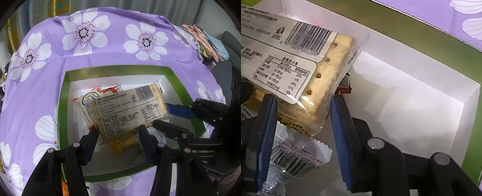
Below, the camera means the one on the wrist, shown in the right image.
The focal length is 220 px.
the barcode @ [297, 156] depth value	12.4 centimetres
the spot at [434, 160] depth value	7.8 centimetres
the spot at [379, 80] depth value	23.7 centimetres
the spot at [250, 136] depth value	7.9 centimetres
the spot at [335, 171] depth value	18.0 centimetres
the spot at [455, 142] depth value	20.3 centimetres
